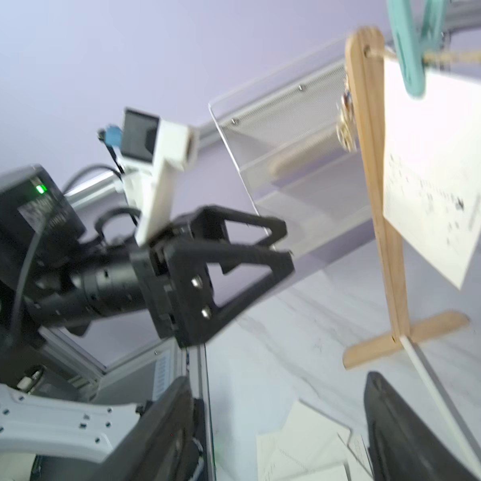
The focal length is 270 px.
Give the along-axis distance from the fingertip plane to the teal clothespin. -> 0.119 meters
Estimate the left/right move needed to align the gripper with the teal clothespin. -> 0.077 meters to the right
